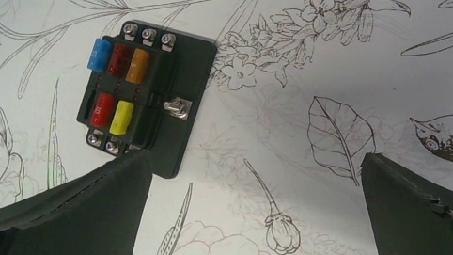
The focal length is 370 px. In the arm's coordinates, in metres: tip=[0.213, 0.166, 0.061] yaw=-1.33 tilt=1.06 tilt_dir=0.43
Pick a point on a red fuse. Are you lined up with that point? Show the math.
Red fuse: at (104, 106)
Where the gripper would land if it went straight down: (285, 163)
Gap right in the image ≈ -0.099 m
Gap up in the image ≈ 0.034 m
Image right, in the arm's axes = (cos(yaw), sin(yaw)) = (cos(-1.33), sin(-1.33)) = (0.238, -0.971)
Image up, in the arm's axes = (-sin(yaw), cos(yaw)) = (0.971, 0.238)
Move = gap right × image right + gap up × image up = -0.099 × (0.238, -0.971) + 0.034 × (0.971, 0.238) = (0.009, 0.104) m
Goal = tip + move = (0.213, 0.166) + (0.009, 0.104) = (0.222, 0.270) m
Length of the move = √(0.009² + 0.104²) = 0.104 m
Lined up (within 0.02 m)? 0.104 ≥ 0.02, so no
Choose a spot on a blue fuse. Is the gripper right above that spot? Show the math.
Blue fuse: at (102, 48)
Where the gripper would land if it went straight down: (285, 163)
Gap right in the image ≈ -0.102 m
Gap up in the image ≈ 0.068 m
Image right, in the arm's axes = (cos(yaw), sin(yaw)) = (cos(-1.33), sin(-1.33)) = (0.238, -0.971)
Image up, in the arm's axes = (-sin(yaw), cos(yaw)) = (0.971, 0.238)
Move = gap right × image right + gap up × image up = -0.102 × (0.238, -0.971) + 0.068 × (0.971, 0.238) = (0.042, 0.115) m
Goal = tip + move = (0.213, 0.166) + (0.042, 0.115) = (0.255, 0.281) m
Length of the move = √(0.042² + 0.115²) = 0.122 m
Lined up (within 0.02 m)? 0.122 ≥ 0.02, so no
